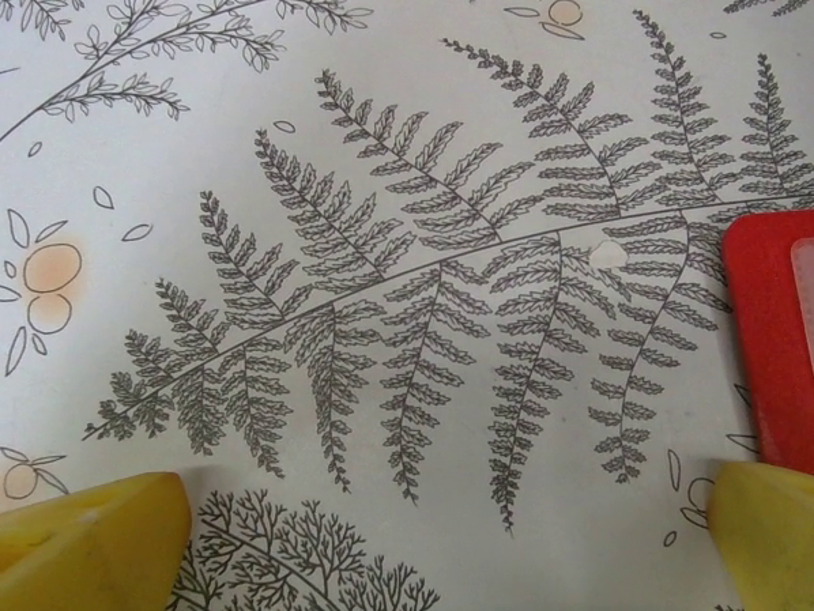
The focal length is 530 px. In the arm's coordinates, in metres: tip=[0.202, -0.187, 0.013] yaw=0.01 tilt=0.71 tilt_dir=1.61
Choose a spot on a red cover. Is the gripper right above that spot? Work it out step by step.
Red cover: pixel (757, 244)
Spot straight below the gripper: (450, 492)
Offset right in the image ≈ 0.058 m
Offset up in the image ≈ 0.043 m
Image right, in the arm's axes = (cos(yaw), sin(yaw)) = (cos(0.01), sin(0.01)) = (1.000, 0.010)
Image up, in the arm's axes = (-sin(yaw), cos(yaw)) = (-0.010, 1.000)
Move = offset right × image right + offset up × image up = 0.058 × (1.000, 0.010) + 0.043 × (-0.010, 1.000) = (0.058, 0.044) m
Goal = tip + move = (0.202, -0.187) + (0.058, 0.044) = (0.260, -0.143) m
Distance to move = √(0.058² + 0.044²) = 0.073 m
Lined up (within 0.02 m)? 0.073 ≥ 0.02, so no
